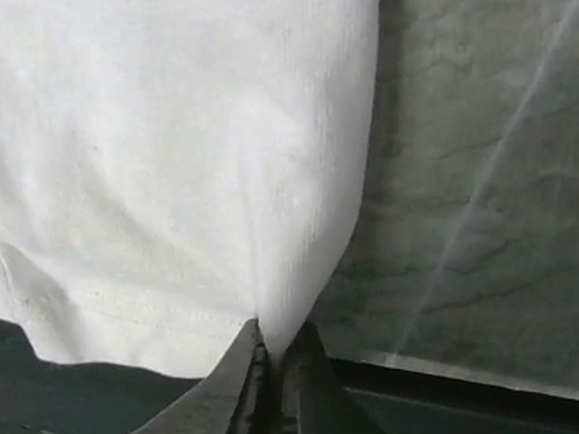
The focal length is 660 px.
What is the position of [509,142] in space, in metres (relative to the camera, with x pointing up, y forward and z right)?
(0.011, 0.102, 0.034)

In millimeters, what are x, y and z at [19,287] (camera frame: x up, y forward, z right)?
(-19, 171, -70)

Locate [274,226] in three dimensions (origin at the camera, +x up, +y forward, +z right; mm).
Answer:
(-2, 124, -3)

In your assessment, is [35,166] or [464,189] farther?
[35,166]

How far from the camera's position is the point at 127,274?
156 mm

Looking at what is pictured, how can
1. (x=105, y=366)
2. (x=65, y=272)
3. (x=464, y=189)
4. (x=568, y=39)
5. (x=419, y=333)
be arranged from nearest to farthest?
(x=568, y=39) < (x=464, y=189) < (x=419, y=333) < (x=65, y=272) < (x=105, y=366)

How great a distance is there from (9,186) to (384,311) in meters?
0.088

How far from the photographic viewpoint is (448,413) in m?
0.150

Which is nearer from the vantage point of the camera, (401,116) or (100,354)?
(401,116)

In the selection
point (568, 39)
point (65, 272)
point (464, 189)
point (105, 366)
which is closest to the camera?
point (568, 39)

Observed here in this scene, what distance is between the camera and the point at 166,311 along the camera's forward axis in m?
0.162

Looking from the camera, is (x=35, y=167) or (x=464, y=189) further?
(x=35, y=167)

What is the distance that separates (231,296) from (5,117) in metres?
0.061

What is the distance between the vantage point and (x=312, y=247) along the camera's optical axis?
0.402 ft

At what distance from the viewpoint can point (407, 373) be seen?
0.484 ft

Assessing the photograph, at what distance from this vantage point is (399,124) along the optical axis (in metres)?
0.107

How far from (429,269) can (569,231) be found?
28mm

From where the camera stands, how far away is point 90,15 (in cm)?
11.6

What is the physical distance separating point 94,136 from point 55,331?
0.220 ft

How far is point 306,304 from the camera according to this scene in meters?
0.133

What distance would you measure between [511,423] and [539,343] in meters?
0.028

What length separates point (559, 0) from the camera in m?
0.086

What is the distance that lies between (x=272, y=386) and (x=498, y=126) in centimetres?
5.5
